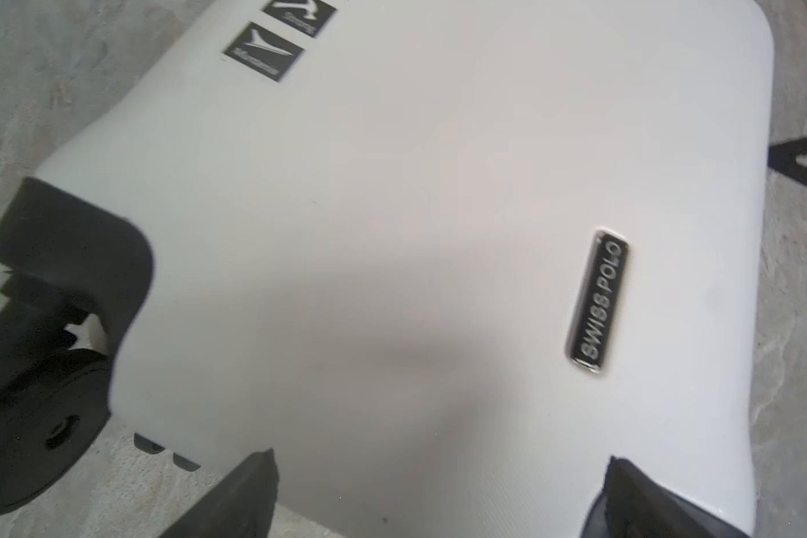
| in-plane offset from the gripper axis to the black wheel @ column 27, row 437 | 15 centimeters left; 3 centimeters down |
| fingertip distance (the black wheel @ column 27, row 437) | 15 centimeters |
